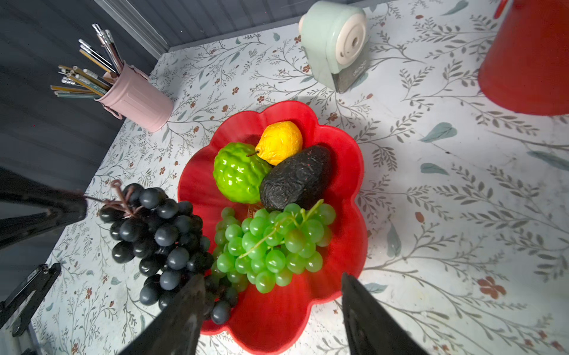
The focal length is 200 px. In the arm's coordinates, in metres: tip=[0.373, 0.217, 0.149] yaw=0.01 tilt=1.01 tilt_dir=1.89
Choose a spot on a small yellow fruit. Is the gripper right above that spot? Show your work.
Small yellow fruit: at (279, 144)
Going straight down, the gripper lands at: (320, 284)
Error right in the image ≈ -0.027 m
Error up in the image ≈ 0.131 m
Image right, in the arm's axes = (cos(yaw), sin(yaw)) = (cos(0.01), sin(0.01)) = (1.000, 0.010)
Image up, in the arm's axes = (-sin(yaw), cos(yaw)) = (-0.010, 1.000)
Move = error right · image right + error up · image up = -0.027 · (1.000, 0.010) + 0.131 · (-0.010, 1.000) = (-0.028, 0.131) m
Goal = tip + move = (0.373, 0.217) + (-0.028, 0.131) = (0.345, 0.348) m
Distance to move = √((-0.028)² + 0.131²) = 0.134 m
Lined up (within 0.02 m)? 0.134 ≥ 0.02, so no
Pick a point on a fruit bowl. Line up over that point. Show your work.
Fruit bowl: at (265, 326)
Going straight down, the gripper lands at: (320, 284)
Error right in the image ≈ -0.055 m
Error up in the image ≈ -0.032 m
Image right, in the arm's axes = (cos(yaw), sin(yaw)) = (cos(0.01), sin(0.01)) = (1.000, 0.010)
Image up, in the arm's axes = (-sin(yaw), cos(yaw)) = (-0.010, 1.000)
Move = error right · image right + error up · image up = -0.055 · (1.000, 0.010) + (-0.032) · (-0.010, 1.000) = (-0.055, -0.033) m
Goal = tip + move = (0.373, 0.217) + (-0.055, -0.033) = (0.318, 0.184) m
Distance to move = √((-0.055)² + (-0.033)²) = 0.064 m
Already lined up (within 0.02 m)? 0.064 ≥ 0.02, so no
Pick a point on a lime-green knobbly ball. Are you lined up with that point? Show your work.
Lime-green knobbly ball: at (240, 172)
Going straight down, the gripper lands at: (320, 284)
Error right in the image ≈ -0.073 m
Error up in the image ≈ 0.107 m
Image right, in the arm's axes = (cos(yaw), sin(yaw)) = (cos(0.01), sin(0.01)) = (1.000, 0.010)
Image up, in the arm's axes = (-sin(yaw), cos(yaw)) = (-0.010, 1.000)
Move = error right · image right + error up · image up = -0.073 · (1.000, 0.010) + 0.107 · (-0.010, 1.000) = (-0.074, 0.106) m
Goal = tip + move = (0.373, 0.217) + (-0.074, 0.106) = (0.299, 0.323) m
Distance to move = √((-0.074)² + 0.106²) = 0.129 m
Lined up (within 0.02 m)? 0.129 ≥ 0.02, so no
